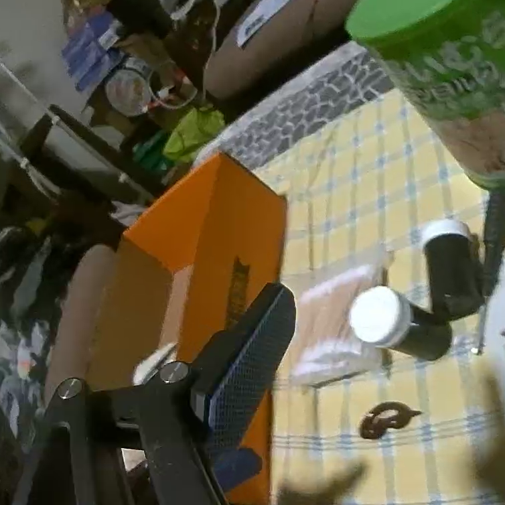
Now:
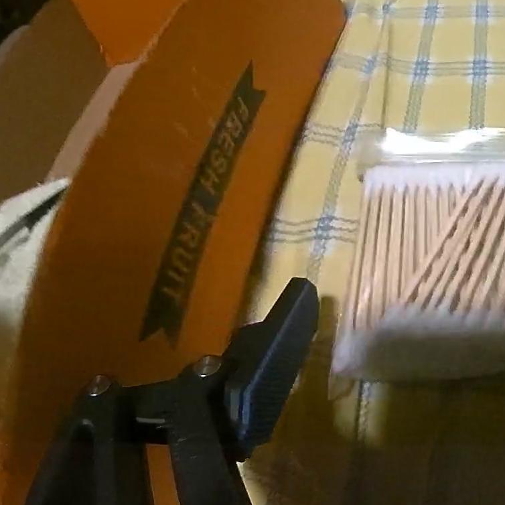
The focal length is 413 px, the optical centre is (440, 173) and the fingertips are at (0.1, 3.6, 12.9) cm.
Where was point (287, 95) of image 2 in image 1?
[262, 264]
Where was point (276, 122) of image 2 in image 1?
[260, 279]
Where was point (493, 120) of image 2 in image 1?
[359, 245]
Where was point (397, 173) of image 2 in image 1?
[309, 291]
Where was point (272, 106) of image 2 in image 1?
[255, 271]
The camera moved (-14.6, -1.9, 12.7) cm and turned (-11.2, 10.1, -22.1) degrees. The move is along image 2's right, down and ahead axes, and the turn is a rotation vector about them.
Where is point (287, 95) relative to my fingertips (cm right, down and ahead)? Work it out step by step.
In image 1: (262, 264)
Lens distortion: too large to triangulate
Depth by eye: about 16.5 cm
Right of the camera: about -6.5 cm
Down from the camera: about -3.3 cm
Offset = (right, down, depth) - fingertips = (-6.5, -3.3, 16.5) - (0.1, 3.6, 12.9) = (-6.6, -6.9, 3.6) cm
Would the fingertips close on that exact spot? no
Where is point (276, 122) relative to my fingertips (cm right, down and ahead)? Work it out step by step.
In image 1: (260, 279)
Lens distortion: too large to triangulate
Depth by eye: about 15.8 cm
Right of the camera: about -6.6 cm
Down from the camera: about -2.1 cm
Offset = (right, down, depth) - fingertips = (-6.6, -2.1, 15.8) - (0.1, 3.6, 12.9) = (-6.7, -5.7, 2.9) cm
Would the fingertips close on that exact spot? no
